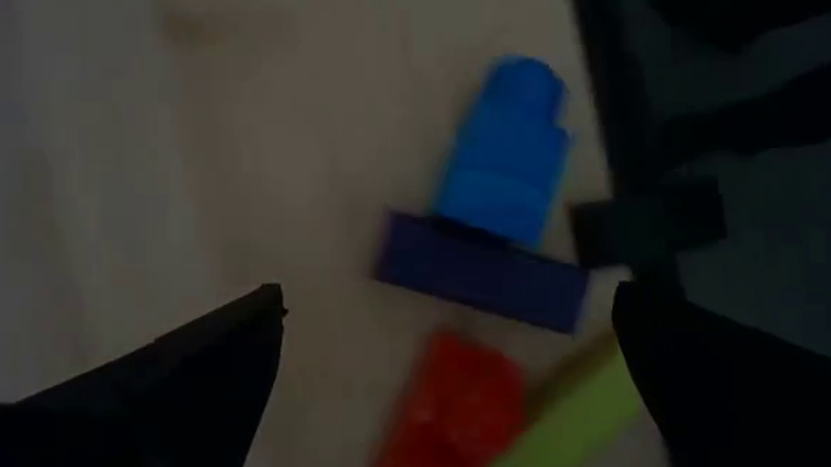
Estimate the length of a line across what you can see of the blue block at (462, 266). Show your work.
Physical span ≈ 7.2 cm
Opposite edges: (385, 244), (581, 301)
Span in the image = √((581 - 385)² + (301 - 244)²) = 204 px
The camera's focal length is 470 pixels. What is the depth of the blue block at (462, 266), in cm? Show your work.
Distance = focal length × physical span / span in the image = 470 × 7.2 / 204 = 16.6 cm
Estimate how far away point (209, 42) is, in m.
0.162
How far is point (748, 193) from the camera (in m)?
0.187
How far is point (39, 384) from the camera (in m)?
0.158
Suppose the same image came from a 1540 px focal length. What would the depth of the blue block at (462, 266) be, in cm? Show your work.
Distance = focal length × physical span / span in the image = 1540 × 7.2 / 204 = 54.4 cm
